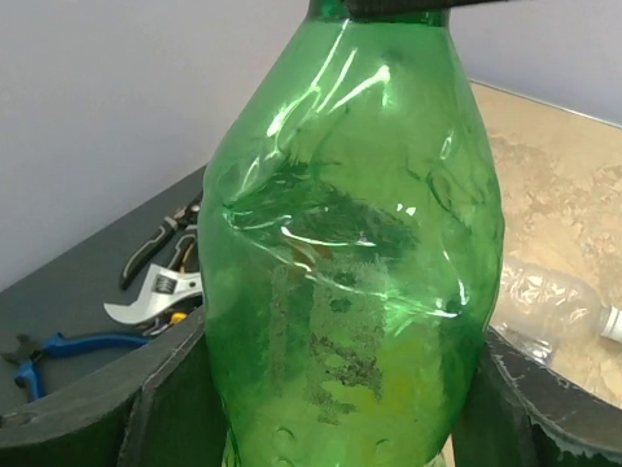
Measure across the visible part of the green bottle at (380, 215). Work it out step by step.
Physical size: about 5.4 cm
Opposite edges: (201, 215), (500, 215)
Size in the image = 500 - 201 = 299 px
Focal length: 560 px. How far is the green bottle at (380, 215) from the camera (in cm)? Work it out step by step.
Distance = focal length * physical size / size in the image = 560 * 5.4 / 299 = 10.1 cm
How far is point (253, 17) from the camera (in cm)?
76.6
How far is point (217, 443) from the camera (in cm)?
11.2
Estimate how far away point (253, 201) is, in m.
0.09
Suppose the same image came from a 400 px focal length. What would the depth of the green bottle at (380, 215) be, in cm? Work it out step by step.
Distance = focal length * physical size / size in the image = 400 * 5.4 / 299 = 7.2 cm
